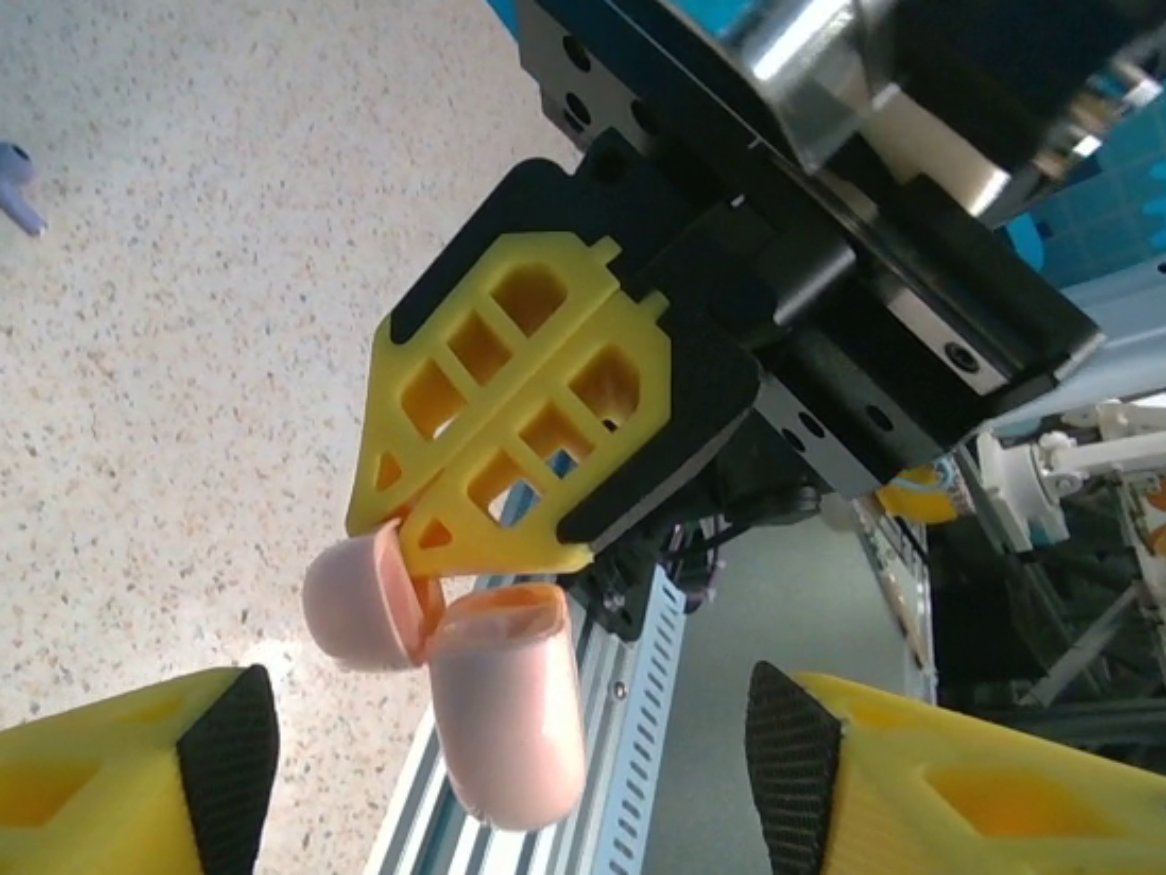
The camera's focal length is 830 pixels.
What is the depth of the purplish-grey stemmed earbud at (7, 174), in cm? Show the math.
Actual size ≈ 2.8 cm
Opposite edges: (1, 142), (19, 225)
Size in pixels = sqrt((19 - 1)^2 + (225 - 142)^2) = 85 px
Distance from the camera = focal length * actual size / size in pixels = 830 * 2.8 / 85 = 27.3 cm
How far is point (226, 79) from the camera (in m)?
0.391
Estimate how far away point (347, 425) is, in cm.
38.1
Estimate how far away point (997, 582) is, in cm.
300.5
